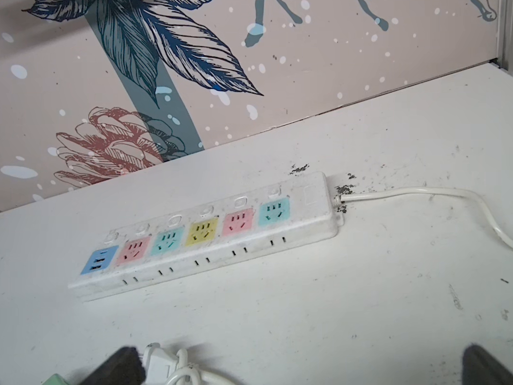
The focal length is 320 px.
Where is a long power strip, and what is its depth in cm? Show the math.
Position in the image: (268, 220)
Endpoints: (79, 274), (332, 201)
Size in the image = √((332 - 79)² + (274 - 201)²) = 263 px
Physical size ≈ 29.1 cm
Distance = focal length × physical size / size in the image = 320 × 29.1 / 263 = 35.4 cm
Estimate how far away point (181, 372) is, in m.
0.240
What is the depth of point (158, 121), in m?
0.603
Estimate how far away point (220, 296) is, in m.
0.321
